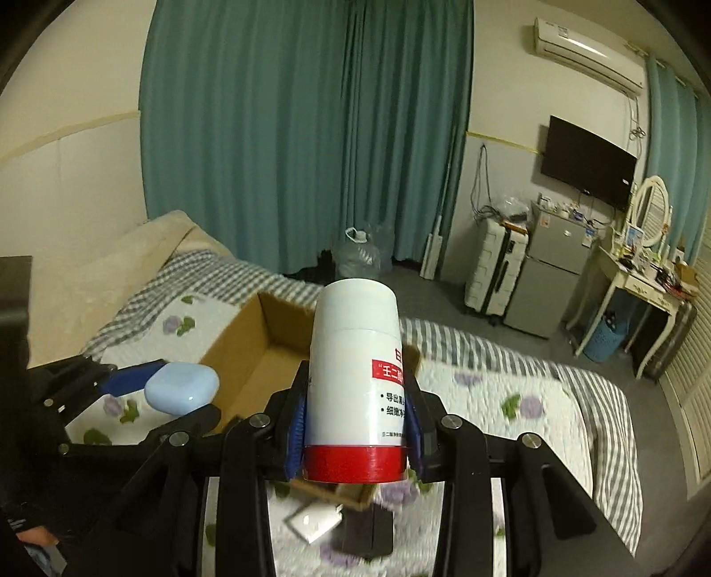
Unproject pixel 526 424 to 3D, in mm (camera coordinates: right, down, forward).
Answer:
(246, 180, 305)

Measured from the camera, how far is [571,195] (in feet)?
4.41

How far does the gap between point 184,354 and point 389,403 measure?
16.78 inches

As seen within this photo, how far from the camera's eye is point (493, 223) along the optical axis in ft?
4.56

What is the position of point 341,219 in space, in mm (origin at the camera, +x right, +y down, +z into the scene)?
(-118, -671, 2262)

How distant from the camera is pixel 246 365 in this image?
0.35 metres

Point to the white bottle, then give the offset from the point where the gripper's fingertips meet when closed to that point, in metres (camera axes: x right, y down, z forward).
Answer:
[355, 377], offset (-0.001, -0.011, -0.043)

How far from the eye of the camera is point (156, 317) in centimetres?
43.3

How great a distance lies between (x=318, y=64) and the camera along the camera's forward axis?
1.30 metres

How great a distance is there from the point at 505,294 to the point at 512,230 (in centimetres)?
41.2

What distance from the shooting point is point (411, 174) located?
1882mm

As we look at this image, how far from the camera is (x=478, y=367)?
404mm

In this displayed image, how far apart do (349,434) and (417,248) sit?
2209mm

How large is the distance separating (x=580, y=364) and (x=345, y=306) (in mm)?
2014

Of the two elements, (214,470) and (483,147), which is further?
(483,147)

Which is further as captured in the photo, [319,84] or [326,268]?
[326,268]

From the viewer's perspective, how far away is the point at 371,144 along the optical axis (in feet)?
6.27

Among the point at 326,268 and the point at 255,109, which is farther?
the point at 326,268
